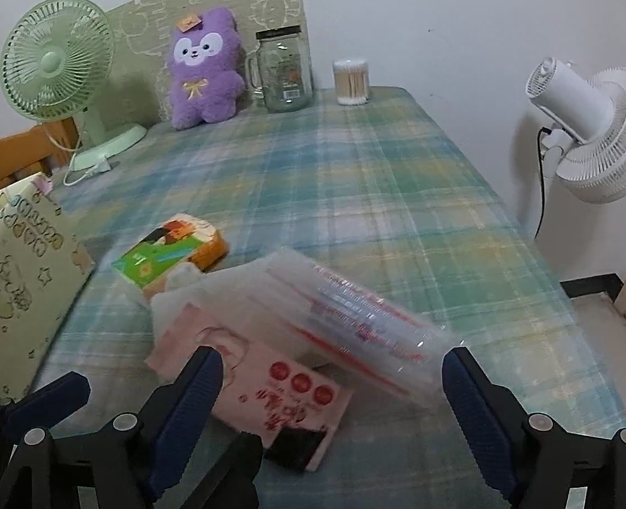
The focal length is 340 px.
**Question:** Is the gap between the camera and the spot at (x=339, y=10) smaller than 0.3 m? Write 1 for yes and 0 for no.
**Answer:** 0

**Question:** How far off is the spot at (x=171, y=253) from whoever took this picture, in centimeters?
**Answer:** 21.2 cm

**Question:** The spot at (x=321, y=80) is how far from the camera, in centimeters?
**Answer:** 59.1 cm

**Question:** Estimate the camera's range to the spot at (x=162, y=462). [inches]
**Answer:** 2.5 in

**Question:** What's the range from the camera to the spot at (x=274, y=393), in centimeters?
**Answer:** 13.7 cm

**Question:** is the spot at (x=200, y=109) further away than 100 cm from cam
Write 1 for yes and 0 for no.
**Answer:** 0

